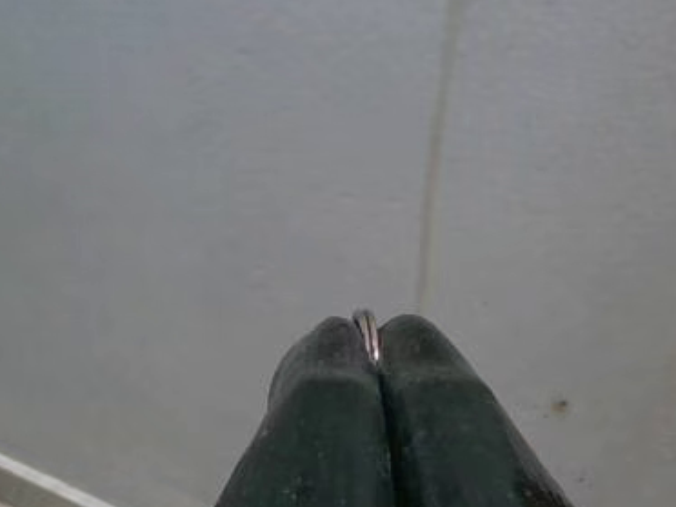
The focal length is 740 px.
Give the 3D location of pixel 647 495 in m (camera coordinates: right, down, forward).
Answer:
(0.248, 0.193, 0.588)

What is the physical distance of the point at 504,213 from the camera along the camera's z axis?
544 millimetres

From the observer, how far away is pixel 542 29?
484 millimetres

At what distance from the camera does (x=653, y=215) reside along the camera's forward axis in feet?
1.644

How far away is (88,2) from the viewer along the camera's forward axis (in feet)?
2.020

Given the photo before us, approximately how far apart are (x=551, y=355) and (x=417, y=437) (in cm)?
53.2

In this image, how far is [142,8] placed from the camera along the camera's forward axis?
0.597 metres

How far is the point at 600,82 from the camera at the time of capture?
0.482m

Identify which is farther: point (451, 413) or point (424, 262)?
point (424, 262)

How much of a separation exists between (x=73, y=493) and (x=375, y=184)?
0.625m

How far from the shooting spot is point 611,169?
50.0cm

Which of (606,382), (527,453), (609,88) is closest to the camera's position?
(527,453)

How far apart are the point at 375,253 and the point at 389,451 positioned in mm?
536

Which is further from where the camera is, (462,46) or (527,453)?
(462,46)

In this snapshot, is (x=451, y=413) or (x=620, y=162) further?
(x=620, y=162)

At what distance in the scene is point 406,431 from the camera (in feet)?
0.225

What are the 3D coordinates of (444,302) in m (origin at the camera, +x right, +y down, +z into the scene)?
(0.085, 0.039, 0.594)

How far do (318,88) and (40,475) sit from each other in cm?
67.8

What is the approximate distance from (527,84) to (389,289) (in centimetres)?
19.7

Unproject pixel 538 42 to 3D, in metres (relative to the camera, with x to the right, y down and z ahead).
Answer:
(0.128, -0.134, 0.487)

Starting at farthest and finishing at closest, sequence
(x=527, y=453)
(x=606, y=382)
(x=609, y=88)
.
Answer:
(x=606, y=382)
(x=609, y=88)
(x=527, y=453)

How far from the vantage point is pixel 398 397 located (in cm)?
7.4

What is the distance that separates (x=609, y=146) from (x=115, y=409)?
0.599 m
